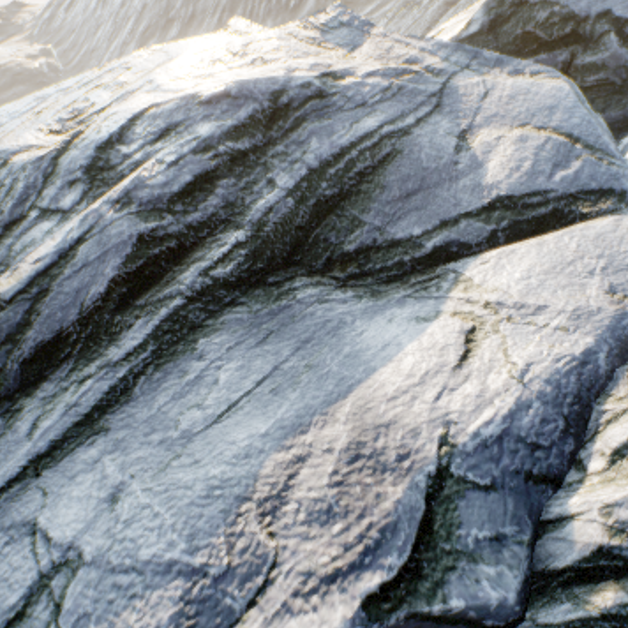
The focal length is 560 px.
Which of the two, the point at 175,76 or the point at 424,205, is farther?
the point at 175,76

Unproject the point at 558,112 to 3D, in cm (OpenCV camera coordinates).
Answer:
(487, -399, 1086)

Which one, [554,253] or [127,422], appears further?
[554,253]

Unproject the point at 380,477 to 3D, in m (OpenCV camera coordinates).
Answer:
(0.66, 1.59, 5.41)

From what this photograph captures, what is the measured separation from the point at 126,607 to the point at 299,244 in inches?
237

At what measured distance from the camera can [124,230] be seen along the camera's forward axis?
887cm

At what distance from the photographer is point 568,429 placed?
567 cm

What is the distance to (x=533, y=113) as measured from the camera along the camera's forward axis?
10989 millimetres

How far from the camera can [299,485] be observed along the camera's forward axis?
565cm

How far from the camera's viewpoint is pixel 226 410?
7.05 meters

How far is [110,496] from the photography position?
6.44 m

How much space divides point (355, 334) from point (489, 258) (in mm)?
2581

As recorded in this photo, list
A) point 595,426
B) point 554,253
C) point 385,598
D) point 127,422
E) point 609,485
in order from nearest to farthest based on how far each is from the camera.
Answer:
point 385,598 < point 609,485 < point 595,426 < point 127,422 < point 554,253

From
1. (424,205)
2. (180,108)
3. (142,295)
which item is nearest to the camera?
(142,295)

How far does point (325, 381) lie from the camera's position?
22.4 ft

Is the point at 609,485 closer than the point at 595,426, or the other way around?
the point at 609,485

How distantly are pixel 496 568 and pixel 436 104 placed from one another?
9.70m

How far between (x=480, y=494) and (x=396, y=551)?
42.6 inches

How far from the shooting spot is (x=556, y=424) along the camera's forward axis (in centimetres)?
571

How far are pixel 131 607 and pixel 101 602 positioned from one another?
0.35m

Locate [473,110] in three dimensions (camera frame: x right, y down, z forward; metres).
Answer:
(3.33, -4.17, 11.45)

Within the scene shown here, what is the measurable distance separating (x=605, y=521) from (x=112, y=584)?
4616 mm

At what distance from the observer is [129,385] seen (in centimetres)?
785
